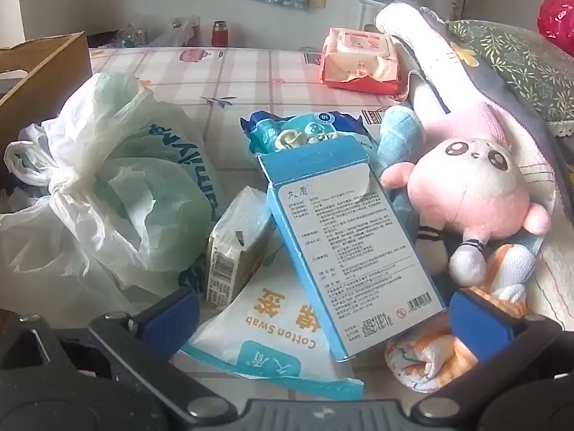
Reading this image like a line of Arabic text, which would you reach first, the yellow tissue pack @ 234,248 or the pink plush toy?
The pink plush toy.

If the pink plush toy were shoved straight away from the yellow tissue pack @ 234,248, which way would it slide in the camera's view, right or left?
Right.

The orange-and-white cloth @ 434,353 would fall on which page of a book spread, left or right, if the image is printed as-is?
Right.

